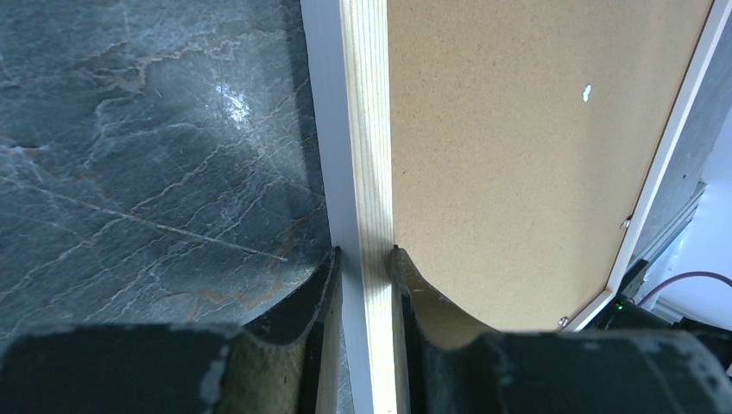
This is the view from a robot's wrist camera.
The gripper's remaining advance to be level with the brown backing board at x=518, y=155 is 6.8 cm.
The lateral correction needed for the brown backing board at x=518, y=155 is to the right.
